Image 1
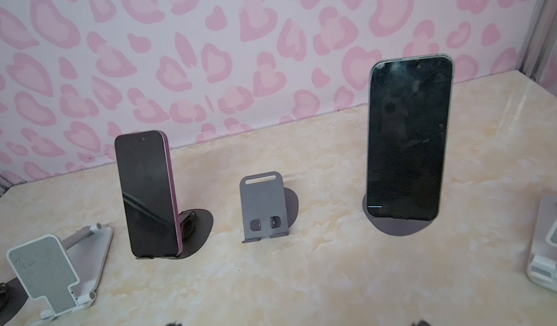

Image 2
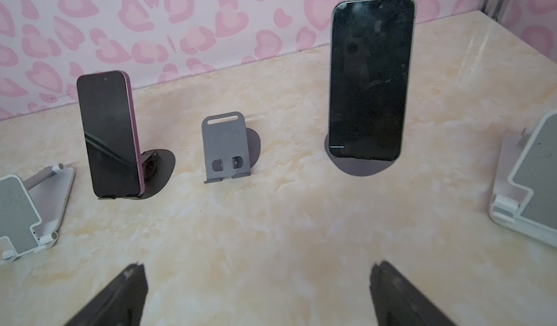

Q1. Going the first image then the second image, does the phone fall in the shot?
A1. no

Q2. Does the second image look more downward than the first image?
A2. yes

